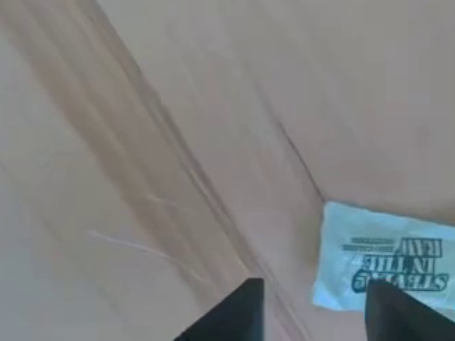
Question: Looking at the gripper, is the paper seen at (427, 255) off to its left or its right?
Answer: Right.

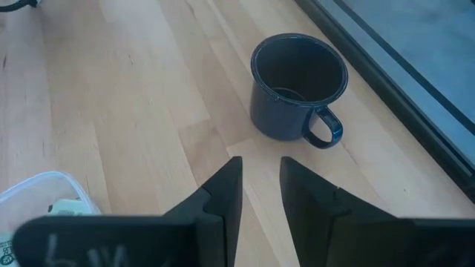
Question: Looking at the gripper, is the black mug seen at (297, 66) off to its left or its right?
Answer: Right.

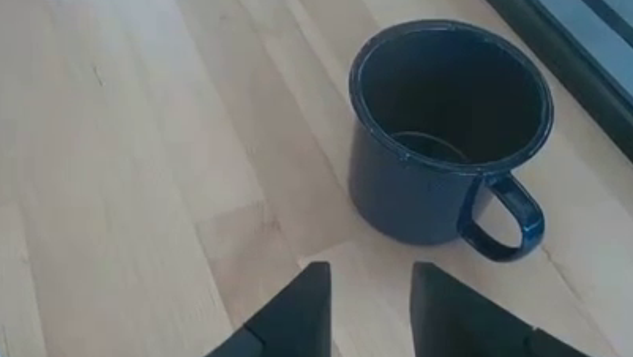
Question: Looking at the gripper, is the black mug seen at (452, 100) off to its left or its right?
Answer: Right.

